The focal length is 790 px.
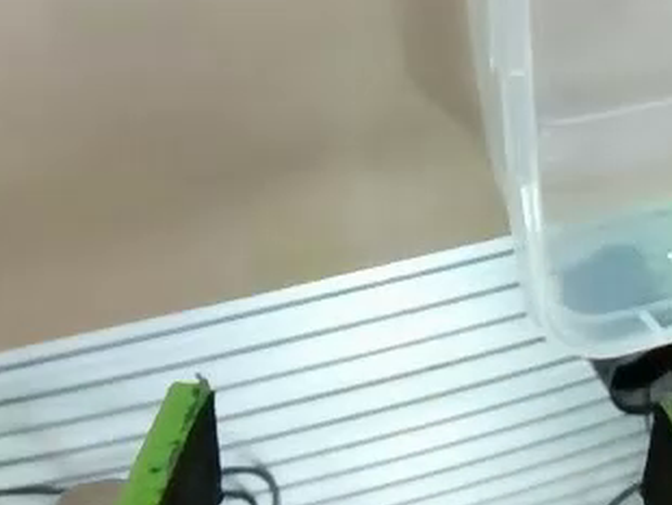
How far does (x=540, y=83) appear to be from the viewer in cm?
33.0

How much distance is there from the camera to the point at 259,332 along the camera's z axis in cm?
55.8

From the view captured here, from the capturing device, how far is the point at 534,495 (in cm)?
71.5

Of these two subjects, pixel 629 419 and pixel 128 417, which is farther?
pixel 629 419

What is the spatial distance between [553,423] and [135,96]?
0.501m

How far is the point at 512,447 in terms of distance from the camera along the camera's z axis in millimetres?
672

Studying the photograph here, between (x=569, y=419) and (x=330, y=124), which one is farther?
(x=569, y=419)

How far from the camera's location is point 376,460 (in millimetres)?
644

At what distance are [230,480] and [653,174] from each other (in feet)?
1.384

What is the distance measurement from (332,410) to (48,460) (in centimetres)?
23.0

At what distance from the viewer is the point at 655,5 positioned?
0.318 m

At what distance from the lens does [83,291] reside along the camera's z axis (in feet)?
1.139

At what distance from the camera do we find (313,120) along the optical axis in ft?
1.057

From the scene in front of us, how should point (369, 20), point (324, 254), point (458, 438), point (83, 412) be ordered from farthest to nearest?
point (458, 438), point (83, 412), point (324, 254), point (369, 20)

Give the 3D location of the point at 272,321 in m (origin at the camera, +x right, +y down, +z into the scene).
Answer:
(-0.046, 0.049, 0.555)

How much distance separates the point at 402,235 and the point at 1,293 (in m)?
0.187

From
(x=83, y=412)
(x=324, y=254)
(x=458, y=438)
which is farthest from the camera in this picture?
(x=458, y=438)

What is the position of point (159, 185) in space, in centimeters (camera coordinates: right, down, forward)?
(-7.5, -2.8, 32.6)

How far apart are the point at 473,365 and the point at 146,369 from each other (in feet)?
0.825

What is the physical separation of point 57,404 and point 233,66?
1.175 feet

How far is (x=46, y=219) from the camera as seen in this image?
0.324 m

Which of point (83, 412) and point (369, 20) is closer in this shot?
point (369, 20)

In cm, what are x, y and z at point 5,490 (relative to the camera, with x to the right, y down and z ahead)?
(-27.0, 19.5, 58.4)
